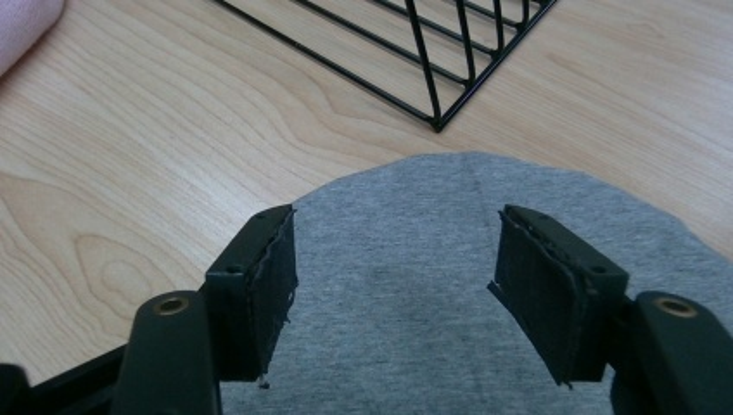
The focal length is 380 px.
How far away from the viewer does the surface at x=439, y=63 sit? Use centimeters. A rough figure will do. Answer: 21 cm.
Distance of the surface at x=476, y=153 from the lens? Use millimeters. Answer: 170 mm.
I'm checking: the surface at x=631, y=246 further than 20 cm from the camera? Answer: Nope.
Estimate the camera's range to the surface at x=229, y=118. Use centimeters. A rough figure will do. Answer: 19 cm.
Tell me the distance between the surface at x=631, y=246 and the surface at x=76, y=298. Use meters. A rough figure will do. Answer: 0.22 m.
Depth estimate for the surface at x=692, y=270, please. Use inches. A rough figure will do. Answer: 6 in.
